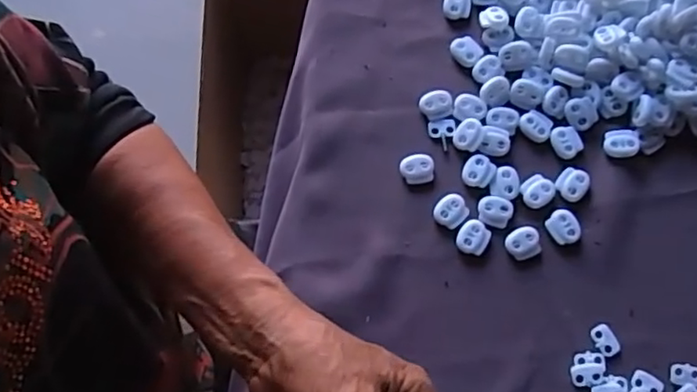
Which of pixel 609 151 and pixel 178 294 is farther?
pixel 609 151

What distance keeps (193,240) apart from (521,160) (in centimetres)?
22.0

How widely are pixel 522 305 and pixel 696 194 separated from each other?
14.2 cm

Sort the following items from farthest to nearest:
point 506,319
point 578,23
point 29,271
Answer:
point 578,23 > point 506,319 > point 29,271

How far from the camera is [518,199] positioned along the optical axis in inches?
15.81

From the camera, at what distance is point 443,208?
39.8cm

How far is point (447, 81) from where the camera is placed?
1.407ft

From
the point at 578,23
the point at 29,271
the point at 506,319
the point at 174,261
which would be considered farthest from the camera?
the point at 578,23

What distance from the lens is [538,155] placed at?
412 mm

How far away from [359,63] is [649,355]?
0.869ft

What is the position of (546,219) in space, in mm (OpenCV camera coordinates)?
(127, 15, 398)

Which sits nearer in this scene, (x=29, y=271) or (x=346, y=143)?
(x=29, y=271)

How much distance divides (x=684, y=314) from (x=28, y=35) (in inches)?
16.20

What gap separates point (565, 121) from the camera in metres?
0.415

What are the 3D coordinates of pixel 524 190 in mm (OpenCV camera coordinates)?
(115, -3, 402)

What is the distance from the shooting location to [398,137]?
1.373 feet

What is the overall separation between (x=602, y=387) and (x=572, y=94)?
0.621 ft

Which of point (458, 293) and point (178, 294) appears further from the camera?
point (458, 293)

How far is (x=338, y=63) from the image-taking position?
428mm

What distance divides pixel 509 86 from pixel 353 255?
15.7cm

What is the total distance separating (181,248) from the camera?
1.053 feet

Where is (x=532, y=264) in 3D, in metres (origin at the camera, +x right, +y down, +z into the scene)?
(0.117, 0.043, 0.391)

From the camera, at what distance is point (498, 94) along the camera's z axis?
1.374 feet
